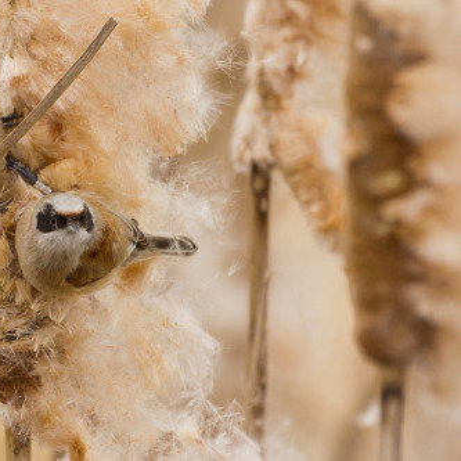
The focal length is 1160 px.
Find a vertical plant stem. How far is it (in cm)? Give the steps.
Location: (258, 301)
Edge pixels: (258, 442), (260, 165)
Size in pixels = √((260 - 258)² + (442 - 165)²) = 277 px
Real size ≈ 12.8 cm
Distance = focal length · real size / size in pixels = 1160 · 12.8 / 277 = 53.6 cm
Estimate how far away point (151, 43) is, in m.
0.480
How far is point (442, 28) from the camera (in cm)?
46.1
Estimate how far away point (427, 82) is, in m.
0.471
